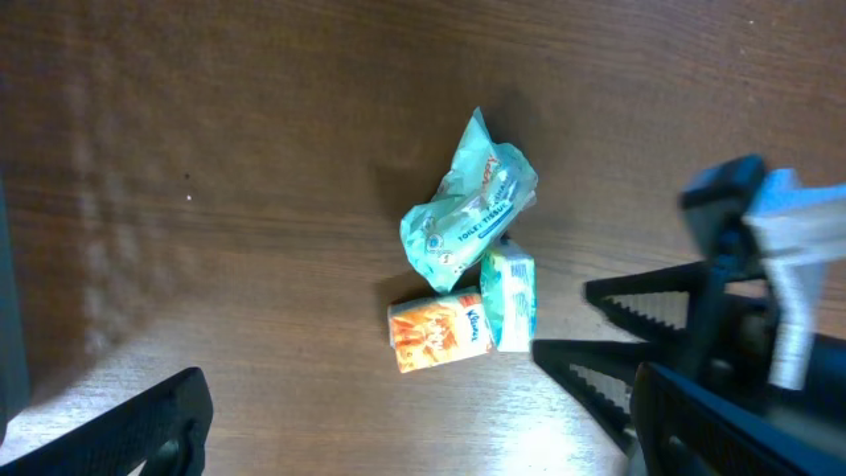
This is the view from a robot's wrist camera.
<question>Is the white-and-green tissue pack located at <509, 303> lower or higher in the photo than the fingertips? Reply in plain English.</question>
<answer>The white-and-green tissue pack located at <509, 303> is higher in the photo.</answer>
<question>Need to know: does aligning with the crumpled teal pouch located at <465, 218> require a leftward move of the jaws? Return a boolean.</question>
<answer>False</answer>
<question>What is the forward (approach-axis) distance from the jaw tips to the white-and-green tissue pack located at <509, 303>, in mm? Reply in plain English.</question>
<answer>Looking down the gripper's axis, the fingertips are behind the white-and-green tissue pack located at <509, 303> by 183 mm.</answer>
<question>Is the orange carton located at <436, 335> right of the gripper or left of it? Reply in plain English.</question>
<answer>The orange carton located at <436, 335> is positioned to the gripper's right.</answer>
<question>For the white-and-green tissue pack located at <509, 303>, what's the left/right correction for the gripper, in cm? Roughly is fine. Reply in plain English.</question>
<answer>To line the gripper up with the white-and-green tissue pack located at <509, 303>, it needs to move 6 cm right.</answer>
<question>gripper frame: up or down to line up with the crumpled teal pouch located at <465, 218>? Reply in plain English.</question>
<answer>In the end effector's frame, pointing straight at the crumpled teal pouch located at <465, 218> requires the gripper to move down.</answer>
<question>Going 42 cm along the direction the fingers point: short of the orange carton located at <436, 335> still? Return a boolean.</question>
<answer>False</answer>
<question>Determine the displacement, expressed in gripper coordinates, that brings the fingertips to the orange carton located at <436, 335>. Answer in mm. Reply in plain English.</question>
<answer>The TCP reaches the orange carton located at <436, 335> after a tool-frame translation of 10 mm right, 141 mm down and 195 mm forward.</answer>
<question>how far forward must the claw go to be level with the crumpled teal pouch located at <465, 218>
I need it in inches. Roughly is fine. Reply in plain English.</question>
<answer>For the fingertips to be even with the crumpled teal pouch located at <465, 218>, the arm must advance 8 in.</answer>
